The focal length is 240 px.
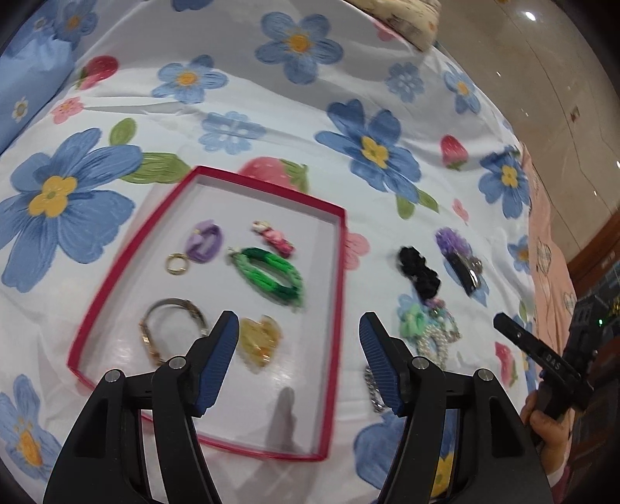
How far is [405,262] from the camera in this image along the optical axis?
31.7 centimetres

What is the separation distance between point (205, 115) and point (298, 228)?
0.268 m

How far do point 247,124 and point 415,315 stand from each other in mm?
399

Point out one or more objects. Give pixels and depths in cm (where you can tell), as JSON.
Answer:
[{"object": "yellow heart clip", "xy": [258, 337], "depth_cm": 18.2}, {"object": "metal bangle", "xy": [170, 330]}, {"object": "purple hair tie", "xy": [205, 240]}, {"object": "red-rimmed tray", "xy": [314, 248], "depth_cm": 29.2}, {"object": "gold ring", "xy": [177, 264]}, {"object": "pink clip", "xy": [273, 239], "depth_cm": 26.8}]

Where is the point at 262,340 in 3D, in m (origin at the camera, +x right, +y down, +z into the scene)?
(-0.029, 0.068, 0.181)

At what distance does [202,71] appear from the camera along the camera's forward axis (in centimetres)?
34.1

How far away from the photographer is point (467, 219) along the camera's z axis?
563mm

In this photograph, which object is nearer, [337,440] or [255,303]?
[337,440]

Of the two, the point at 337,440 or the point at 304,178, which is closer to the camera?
the point at 337,440

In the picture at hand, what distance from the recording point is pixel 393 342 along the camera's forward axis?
0.087 meters

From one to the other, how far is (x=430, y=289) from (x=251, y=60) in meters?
0.517

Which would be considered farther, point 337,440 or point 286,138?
point 286,138

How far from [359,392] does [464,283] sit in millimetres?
319

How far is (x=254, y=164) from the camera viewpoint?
34.6 cm

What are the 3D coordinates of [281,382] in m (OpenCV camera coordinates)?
(-0.015, 0.109, 0.185)

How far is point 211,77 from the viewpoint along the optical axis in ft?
1.147

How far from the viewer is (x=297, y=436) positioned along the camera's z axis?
157mm

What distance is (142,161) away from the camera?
0.268 m
